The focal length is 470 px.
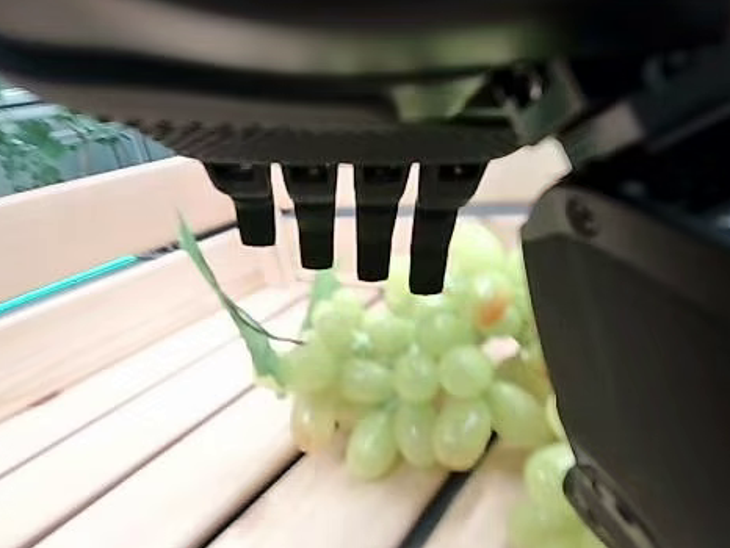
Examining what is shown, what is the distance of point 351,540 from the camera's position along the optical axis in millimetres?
163

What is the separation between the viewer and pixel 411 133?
66mm

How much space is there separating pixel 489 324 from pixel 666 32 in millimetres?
160

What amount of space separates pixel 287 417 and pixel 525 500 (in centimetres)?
11.6

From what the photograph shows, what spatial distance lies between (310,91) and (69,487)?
23.2 cm

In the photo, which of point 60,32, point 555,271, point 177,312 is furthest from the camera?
point 177,312

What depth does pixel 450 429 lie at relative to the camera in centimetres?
18.6

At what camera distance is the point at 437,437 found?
7.37 inches

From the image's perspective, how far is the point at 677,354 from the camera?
0.06 m

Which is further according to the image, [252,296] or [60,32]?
[252,296]

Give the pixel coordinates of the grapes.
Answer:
[417,371]

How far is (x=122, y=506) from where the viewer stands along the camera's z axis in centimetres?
19.1

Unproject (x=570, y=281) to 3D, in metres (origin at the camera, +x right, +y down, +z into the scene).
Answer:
(0.030, 0.001, 0.072)

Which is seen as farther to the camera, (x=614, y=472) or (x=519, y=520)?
(x=519, y=520)

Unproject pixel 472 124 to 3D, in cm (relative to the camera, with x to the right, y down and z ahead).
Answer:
(1.4, -1.9, 6.5)

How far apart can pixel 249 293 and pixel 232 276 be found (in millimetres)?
22

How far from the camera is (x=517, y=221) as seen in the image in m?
0.30

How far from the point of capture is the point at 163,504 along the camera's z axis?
0.19 metres
